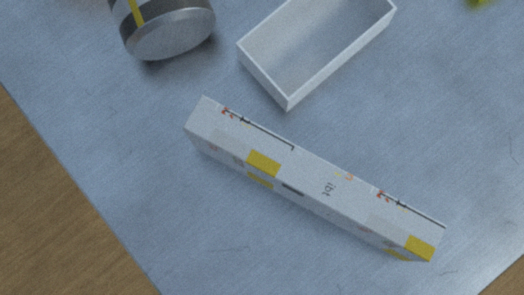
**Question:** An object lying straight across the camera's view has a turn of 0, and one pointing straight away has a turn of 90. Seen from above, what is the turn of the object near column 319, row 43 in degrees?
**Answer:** About 41 deg

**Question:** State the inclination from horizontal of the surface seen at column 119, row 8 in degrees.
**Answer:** About 51 deg

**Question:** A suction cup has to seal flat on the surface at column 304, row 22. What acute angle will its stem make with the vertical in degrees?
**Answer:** About 0 deg

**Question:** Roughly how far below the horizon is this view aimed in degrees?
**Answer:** About 80 deg

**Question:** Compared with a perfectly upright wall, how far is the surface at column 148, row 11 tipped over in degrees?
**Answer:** About 75 deg

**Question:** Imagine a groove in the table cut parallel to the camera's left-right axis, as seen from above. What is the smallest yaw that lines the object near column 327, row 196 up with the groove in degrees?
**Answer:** About 29 deg

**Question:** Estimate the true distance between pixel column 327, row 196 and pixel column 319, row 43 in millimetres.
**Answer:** About 139 millimeters

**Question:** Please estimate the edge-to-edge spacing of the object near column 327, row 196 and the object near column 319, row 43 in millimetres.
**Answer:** About 31 millimeters

